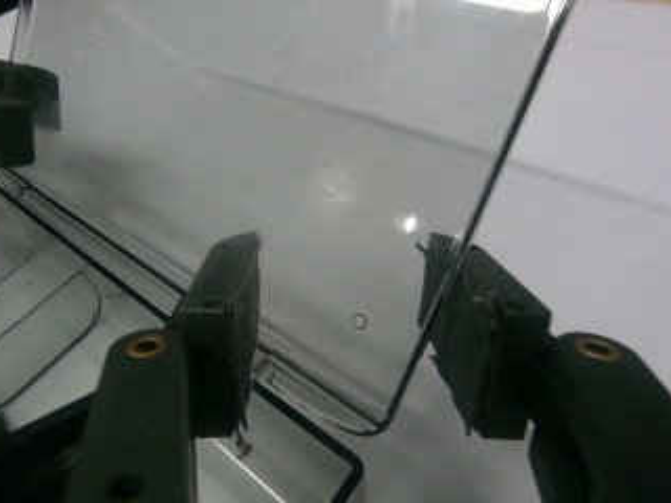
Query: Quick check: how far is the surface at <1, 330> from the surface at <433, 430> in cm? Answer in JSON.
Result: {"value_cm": 16.7}
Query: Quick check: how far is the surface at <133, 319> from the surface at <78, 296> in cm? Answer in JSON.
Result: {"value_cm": 3.1}
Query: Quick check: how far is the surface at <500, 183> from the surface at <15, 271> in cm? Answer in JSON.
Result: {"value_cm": 21.5}
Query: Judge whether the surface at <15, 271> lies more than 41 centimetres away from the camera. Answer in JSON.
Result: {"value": false}
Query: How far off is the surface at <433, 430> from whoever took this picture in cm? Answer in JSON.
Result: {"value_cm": 13.4}
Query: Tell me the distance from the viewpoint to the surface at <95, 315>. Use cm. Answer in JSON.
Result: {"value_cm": 16.8}
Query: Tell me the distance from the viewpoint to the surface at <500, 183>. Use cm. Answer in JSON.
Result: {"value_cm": 19.6}
